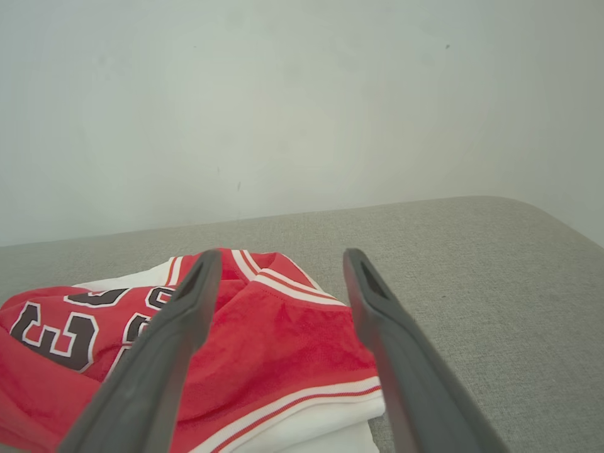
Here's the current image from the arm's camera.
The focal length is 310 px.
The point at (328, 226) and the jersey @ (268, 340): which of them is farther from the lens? The point at (328, 226), it's more distant.
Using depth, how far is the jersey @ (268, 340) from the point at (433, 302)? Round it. Approximately 0.15 m.
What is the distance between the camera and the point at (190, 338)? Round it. 0.08 m, roughly.
